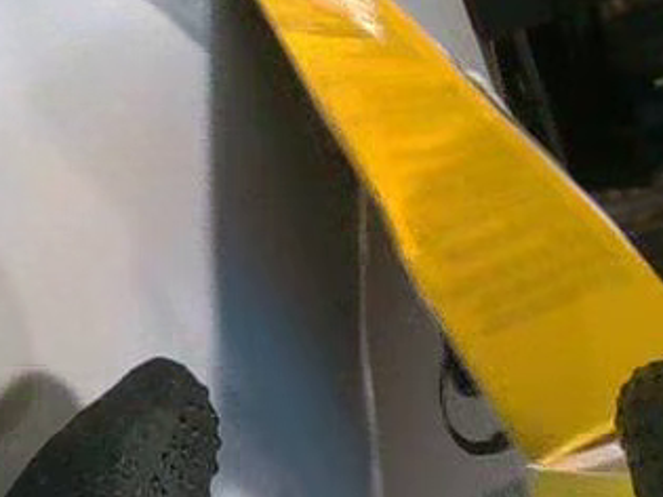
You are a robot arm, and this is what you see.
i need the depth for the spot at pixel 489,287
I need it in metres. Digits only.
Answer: 0.153
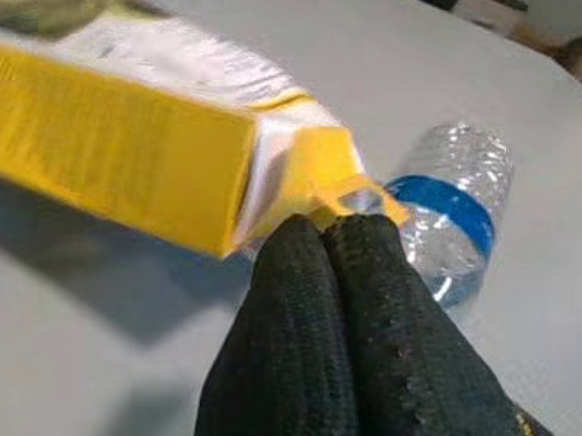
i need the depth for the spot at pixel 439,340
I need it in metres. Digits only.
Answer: 0.067
